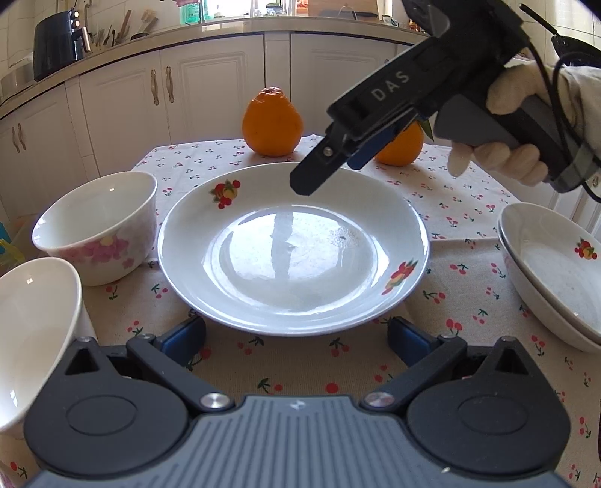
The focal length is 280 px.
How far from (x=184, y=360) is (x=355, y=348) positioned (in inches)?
3.51

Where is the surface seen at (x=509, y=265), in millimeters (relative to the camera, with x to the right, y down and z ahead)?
(155, 9, 162)

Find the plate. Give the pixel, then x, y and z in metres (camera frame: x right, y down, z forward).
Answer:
(293, 259), at (-0.003, 0.005, 0.197)

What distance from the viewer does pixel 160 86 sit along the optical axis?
783 mm

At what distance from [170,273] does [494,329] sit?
0.677 feet

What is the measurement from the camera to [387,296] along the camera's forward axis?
14.5 centimetres

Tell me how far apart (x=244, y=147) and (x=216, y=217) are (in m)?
0.214

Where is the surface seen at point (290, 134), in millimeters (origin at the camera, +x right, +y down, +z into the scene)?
(-9, -151, 337)

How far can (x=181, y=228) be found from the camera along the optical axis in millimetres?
186

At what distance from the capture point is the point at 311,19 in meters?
0.665

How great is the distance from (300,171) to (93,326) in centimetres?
16.9

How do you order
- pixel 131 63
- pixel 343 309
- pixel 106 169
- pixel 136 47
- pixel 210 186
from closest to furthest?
pixel 343 309 < pixel 210 186 < pixel 136 47 < pixel 131 63 < pixel 106 169

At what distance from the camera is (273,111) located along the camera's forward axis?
1.035 ft

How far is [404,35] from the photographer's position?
0.697 meters

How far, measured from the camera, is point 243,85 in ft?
2.737

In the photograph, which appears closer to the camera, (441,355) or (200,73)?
(441,355)

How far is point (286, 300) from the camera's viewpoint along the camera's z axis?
169 millimetres

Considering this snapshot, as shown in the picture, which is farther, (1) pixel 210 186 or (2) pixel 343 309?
(1) pixel 210 186
